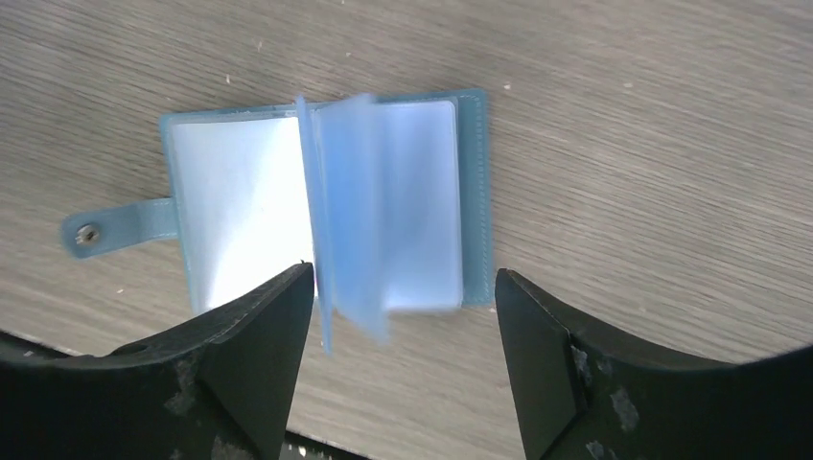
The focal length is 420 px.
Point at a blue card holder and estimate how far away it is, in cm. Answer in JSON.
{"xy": [345, 181], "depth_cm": 18.9}
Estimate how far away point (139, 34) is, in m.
0.202
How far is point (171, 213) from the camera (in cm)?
21.3
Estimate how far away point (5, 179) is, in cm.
21.9
